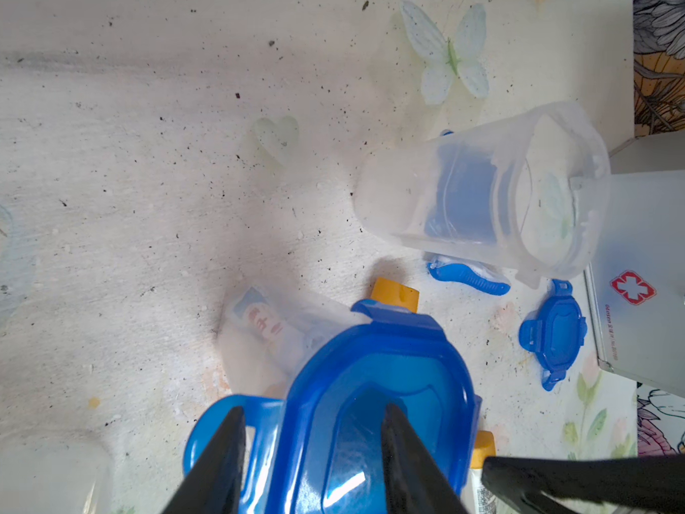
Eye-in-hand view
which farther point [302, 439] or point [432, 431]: point [432, 431]
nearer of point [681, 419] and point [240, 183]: point [240, 183]
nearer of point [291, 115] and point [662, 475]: point [662, 475]
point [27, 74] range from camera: 16.7 centimeters
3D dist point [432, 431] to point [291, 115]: 20.5 centimeters
